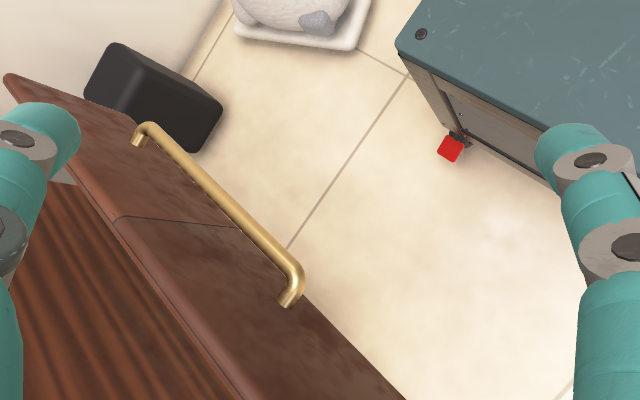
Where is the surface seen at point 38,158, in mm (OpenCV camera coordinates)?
(-78, -12, 109)

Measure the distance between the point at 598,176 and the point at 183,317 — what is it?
25.2 centimetres

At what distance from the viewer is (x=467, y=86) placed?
32.5 centimetres

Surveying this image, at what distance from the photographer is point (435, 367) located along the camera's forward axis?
58.3 centimetres

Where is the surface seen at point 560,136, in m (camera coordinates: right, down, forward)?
(0.081, -0.021, 0.132)

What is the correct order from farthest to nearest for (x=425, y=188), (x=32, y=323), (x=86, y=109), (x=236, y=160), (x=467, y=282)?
(x=236, y=160) → (x=425, y=188) → (x=467, y=282) → (x=86, y=109) → (x=32, y=323)

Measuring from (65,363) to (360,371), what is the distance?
0.258 m

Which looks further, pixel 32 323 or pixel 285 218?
pixel 285 218

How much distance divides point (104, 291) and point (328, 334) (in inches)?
10.64

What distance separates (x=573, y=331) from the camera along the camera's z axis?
51.2cm

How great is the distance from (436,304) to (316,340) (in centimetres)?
31.7

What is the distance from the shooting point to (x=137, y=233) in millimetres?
313

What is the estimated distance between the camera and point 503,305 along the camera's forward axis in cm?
55.3

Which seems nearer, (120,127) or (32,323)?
(32,323)

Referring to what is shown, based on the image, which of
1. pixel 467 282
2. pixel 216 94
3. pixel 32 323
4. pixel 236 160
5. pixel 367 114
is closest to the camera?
pixel 32 323

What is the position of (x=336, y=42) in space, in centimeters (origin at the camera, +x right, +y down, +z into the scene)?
(3.0, -28.4, 70.6)

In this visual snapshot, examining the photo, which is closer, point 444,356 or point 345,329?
point 444,356

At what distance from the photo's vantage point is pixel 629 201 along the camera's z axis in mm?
95

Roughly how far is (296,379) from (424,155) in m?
0.452

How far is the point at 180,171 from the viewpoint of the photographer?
1.642 feet

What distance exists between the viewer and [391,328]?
621mm

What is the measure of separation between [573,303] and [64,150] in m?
0.590

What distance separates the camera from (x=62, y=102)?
18.12 inches
